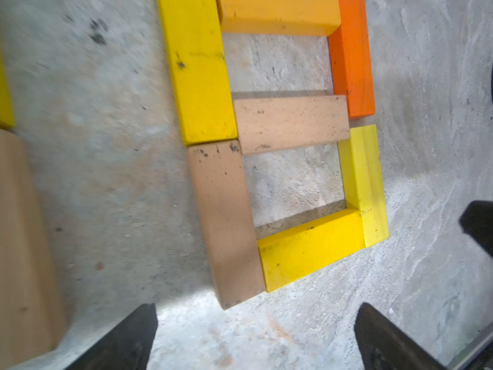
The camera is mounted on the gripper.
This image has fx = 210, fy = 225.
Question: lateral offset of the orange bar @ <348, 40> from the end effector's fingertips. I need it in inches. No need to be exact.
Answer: Right by 3 in

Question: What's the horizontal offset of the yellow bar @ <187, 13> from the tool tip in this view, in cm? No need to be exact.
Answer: Left by 4 cm

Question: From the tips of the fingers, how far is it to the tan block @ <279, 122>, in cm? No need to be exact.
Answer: ~10 cm

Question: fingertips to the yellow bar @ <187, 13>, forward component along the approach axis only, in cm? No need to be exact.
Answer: ~8 cm

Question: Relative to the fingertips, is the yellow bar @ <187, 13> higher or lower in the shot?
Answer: Higher

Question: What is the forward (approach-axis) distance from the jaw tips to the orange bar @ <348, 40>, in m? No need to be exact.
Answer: ~0.12 m

